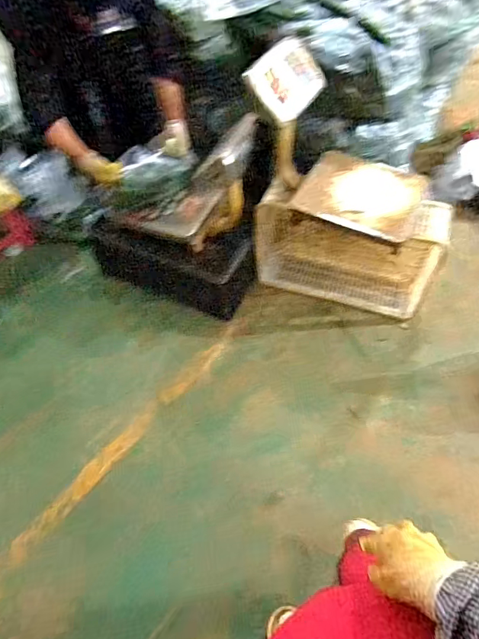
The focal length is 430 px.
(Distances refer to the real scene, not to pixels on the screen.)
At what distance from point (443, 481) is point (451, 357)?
1.505 feet

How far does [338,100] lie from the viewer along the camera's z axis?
1.346 metres

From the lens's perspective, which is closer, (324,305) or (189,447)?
(189,447)

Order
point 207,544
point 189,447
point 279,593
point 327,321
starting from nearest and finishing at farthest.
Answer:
point 279,593 → point 207,544 → point 189,447 → point 327,321

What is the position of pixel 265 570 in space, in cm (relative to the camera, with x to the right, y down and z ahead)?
(7.3, 69.9, 119.7)

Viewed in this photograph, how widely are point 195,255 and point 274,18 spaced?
2.710 ft

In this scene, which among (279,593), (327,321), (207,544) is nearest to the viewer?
(279,593)

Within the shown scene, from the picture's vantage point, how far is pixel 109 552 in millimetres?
1287

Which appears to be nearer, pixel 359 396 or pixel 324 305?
pixel 359 396

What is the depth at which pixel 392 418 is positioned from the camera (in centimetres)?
143.6

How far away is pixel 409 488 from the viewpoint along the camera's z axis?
131.3 cm

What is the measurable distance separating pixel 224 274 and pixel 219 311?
15.0cm

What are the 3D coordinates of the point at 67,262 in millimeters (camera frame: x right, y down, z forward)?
(-774, -256, 1923)

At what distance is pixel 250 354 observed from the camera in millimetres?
1584

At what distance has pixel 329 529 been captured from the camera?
124.8cm

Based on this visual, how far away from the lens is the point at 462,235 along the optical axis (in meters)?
1.853

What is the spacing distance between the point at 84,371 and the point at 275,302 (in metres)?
0.798

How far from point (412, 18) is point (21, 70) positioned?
4.389 feet

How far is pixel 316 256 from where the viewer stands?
1.749 metres

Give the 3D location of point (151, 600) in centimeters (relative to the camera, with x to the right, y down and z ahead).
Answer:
(-24.7, 78.8, 120.3)

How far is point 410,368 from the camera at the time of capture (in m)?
1.532

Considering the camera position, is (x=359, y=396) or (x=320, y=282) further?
(x=320, y=282)

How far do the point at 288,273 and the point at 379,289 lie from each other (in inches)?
14.81
